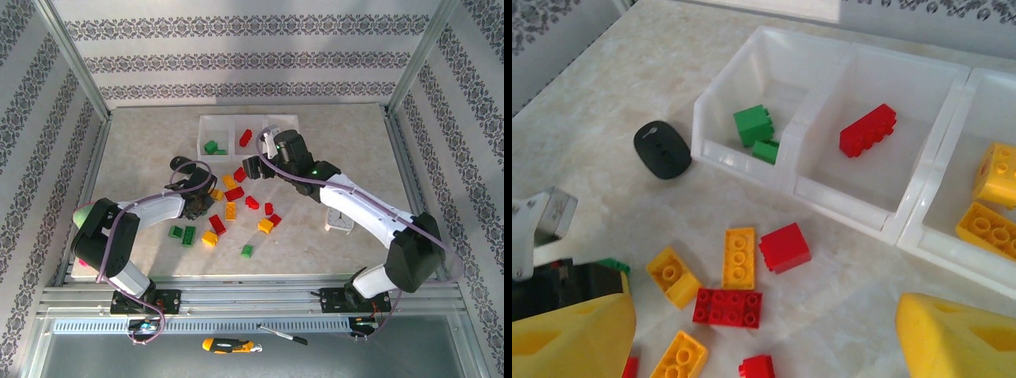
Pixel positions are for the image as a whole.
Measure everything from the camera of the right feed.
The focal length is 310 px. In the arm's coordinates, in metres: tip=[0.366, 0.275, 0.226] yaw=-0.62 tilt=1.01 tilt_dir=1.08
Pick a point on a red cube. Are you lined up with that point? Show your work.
Red cube: at (784, 247)
Going straight down, the gripper lands at: (811, 355)
Error right in the picture ≈ -0.016 m
Error up in the picture ≈ 0.088 m
Picture right, in the arm's axes = (cos(yaw), sin(yaw)) = (cos(-0.62), sin(-0.62)) = (0.814, -0.581)
Picture up, in the arm's axes = (-sin(yaw), cos(yaw)) = (0.581, 0.814)
Move = error right · picture right + error up · picture up = -0.016 · (0.814, -0.581) + 0.088 · (0.581, 0.814) = (0.038, 0.081) m
Goal = tip + move = (0.366, 0.275) + (0.038, 0.081) = (0.404, 0.356) m
Length of the move = √(0.038² + 0.081²) = 0.089 m
Lined up (within 0.02 m)? 0.089 ≥ 0.02, so no
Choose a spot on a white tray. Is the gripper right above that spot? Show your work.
White tray: at (784, 180)
Going straight down, the gripper lands at: (811, 355)
Error right in the picture ≈ -0.012 m
Error up in the picture ≈ 0.154 m
Picture right, in the arm's axes = (cos(yaw), sin(yaw)) = (cos(-0.62), sin(-0.62)) = (0.814, -0.581)
Picture up, in the arm's axes = (-sin(yaw), cos(yaw)) = (0.581, 0.814)
Move = error right · picture right + error up · picture up = -0.012 · (0.814, -0.581) + 0.154 · (0.581, 0.814) = (0.080, 0.132) m
Goal = tip + move = (0.366, 0.275) + (0.080, 0.132) = (0.446, 0.407) m
Length of the move = √(0.080² + 0.132²) = 0.154 m
Lined up (within 0.02 m)? 0.154 ≥ 0.02, so no
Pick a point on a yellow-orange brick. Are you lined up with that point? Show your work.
Yellow-orange brick: at (739, 258)
Going straight down, the gripper lands at: (811, 355)
Error right in the picture ≈ -0.066 m
Error up in the picture ≈ 0.089 m
Picture right, in the arm's axes = (cos(yaw), sin(yaw)) = (cos(-0.62), sin(-0.62)) = (0.814, -0.581)
Picture up, in the arm's axes = (-sin(yaw), cos(yaw)) = (0.581, 0.814)
Move = error right · picture right + error up · picture up = -0.066 · (0.814, -0.581) + 0.089 · (0.581, 0.814) = (-0.002, 0.111) m
Goal = tip + move = (0.366, 0.275) + (-0.002, 0.111) = (0.364, 0.386) m
Length of the move = √((-0.002)² + 0.111²) = 0.111 m
Lined up (within 0.02 m)? 0.111 ≥ 0.02, so no
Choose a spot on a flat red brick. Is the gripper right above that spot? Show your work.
Flat red brick: at (728, 307)
Going straight down, the gripper lands at: (811, 355)
Error right in the picture ≈ -0.072 m
Error up in the picture ≈ 0.039 m
Picture right, in the arm's axes = (cos(yaw), sin(yaw)) = (cos(-0.62), sin(-0.62)) = (0.814, -0.581)
Picture up, in the arm's axes = (-sin(yaw), cos(yaw)) = (0.581, 0.814)
Move = error right · picture right + error up · picture up = -0.072 · (0.814, -0.581) + 0.039 · (0.581, 0.814) = (-0.036, 0.074) m
Goal = tip + move = (0.366, 0.275) + (-0.036, 0.074) = (0.330, 0.349) m
Length of the move = √((-0.036)² + 0.074²) = 0.082 m
Lined up (within 0.02 m)? 0.082 ≥ 0.02, so no
